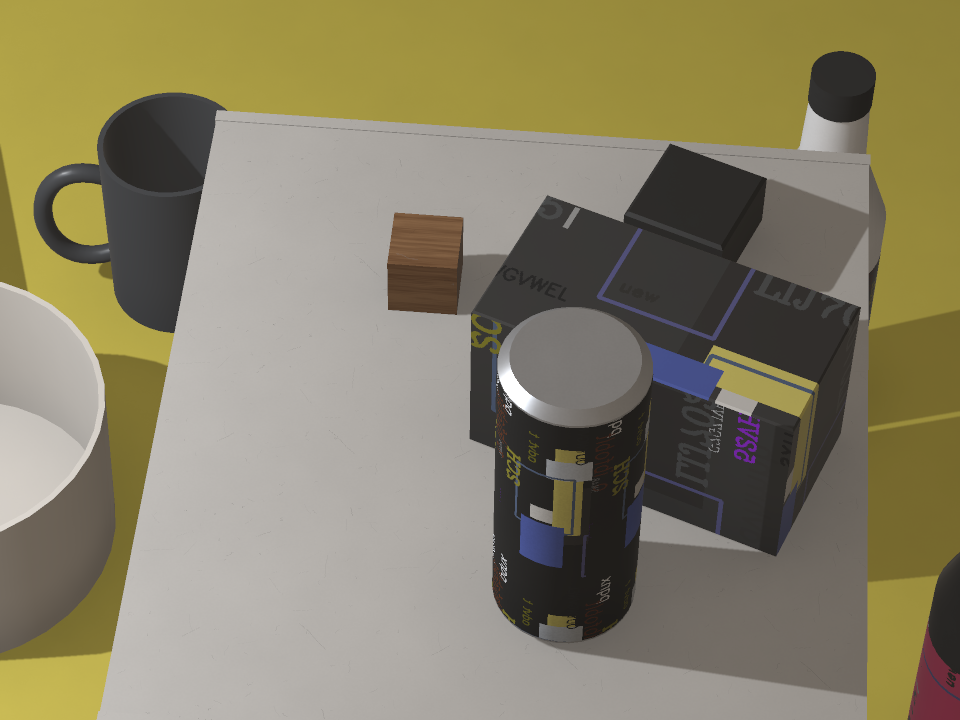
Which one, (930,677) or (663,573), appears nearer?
(663,573)

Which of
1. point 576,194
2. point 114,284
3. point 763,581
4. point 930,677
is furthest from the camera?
point 114,284

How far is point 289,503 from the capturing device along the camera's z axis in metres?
1.164

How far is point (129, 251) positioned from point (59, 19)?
0.245m

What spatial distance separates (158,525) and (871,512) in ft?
1.643

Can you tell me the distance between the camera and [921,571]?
151.9 cm

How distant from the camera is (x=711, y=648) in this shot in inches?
44.20

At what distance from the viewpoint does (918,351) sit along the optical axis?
5.288 feet

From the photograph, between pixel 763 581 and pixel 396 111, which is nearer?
pixel 763 581

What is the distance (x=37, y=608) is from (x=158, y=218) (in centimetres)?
21.1

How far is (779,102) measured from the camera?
173.0 cm

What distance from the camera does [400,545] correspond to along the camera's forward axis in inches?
45.34

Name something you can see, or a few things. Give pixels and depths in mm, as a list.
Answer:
- mug (138, 218): 1551 mm
- block (700, 203): 1229 mm

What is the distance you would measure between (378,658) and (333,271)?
7.51 inches

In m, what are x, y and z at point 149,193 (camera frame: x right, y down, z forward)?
(-0.166, -0.083, 1.536)

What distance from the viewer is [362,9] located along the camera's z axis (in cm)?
177.6

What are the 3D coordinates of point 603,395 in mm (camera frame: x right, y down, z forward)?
(41, 12, 1026)

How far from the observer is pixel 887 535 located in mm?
1533
